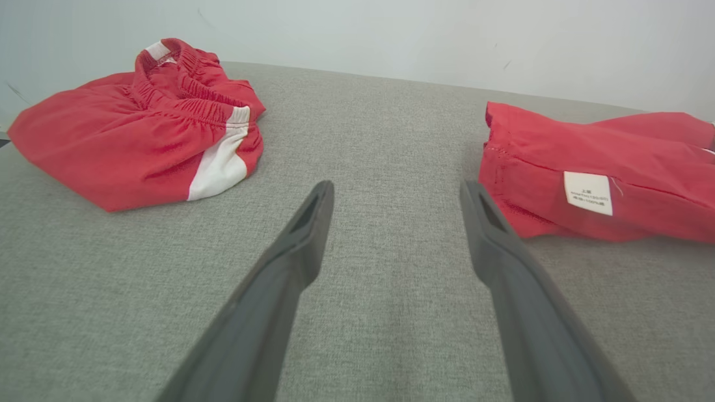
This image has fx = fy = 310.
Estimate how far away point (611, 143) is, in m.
0.24
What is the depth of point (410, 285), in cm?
18.8
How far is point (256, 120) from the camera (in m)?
0.30
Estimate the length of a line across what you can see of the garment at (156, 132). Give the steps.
Physical span ≈ 16.0 cm
Edge pixels: (61, 181), (250, 86)
Span in pixels = √((250 − 61)² + (181 − 86)²) = 212 px
